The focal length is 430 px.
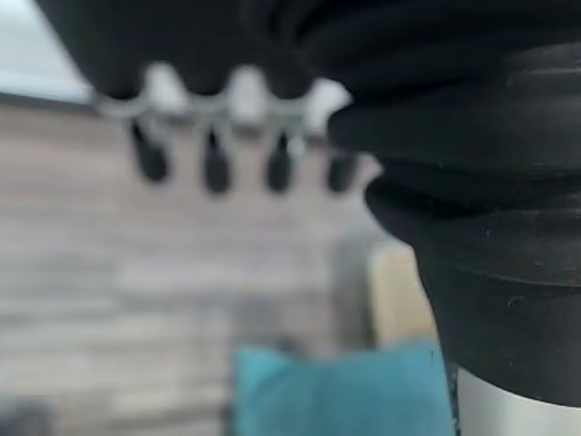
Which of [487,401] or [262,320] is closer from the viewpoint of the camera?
[487,401]

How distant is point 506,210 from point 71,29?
0.096 meters

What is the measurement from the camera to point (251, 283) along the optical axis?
64.3 centimetres

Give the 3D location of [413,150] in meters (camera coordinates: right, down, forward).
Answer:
(0.022, -0.012, 0.079)

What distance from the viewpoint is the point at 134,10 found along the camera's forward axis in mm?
107

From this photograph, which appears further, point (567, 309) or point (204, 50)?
point (204, 50)

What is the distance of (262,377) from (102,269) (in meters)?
0.268

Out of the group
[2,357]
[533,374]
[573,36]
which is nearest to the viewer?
[573,36]

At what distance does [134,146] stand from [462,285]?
0.112m

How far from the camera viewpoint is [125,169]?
2.118 feet

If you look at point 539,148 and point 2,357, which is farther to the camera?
point 2,357

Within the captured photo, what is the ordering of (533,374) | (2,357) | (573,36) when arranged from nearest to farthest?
(573,36), (533,374), (2,357)

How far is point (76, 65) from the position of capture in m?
0.109

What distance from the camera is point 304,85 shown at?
0.123 meters

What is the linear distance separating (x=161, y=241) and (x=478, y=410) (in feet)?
1.873

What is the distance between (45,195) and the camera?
0.593 m

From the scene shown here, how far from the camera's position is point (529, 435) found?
95 millimetres

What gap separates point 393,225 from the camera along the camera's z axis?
0.094 meters

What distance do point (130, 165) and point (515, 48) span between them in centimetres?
64.7

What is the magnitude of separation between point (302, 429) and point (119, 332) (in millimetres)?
274

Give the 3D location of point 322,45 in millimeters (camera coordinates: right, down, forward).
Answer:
(6, -31, 84)

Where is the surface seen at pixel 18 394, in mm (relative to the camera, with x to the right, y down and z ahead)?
(-338, 218, 496)

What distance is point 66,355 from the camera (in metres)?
0.528
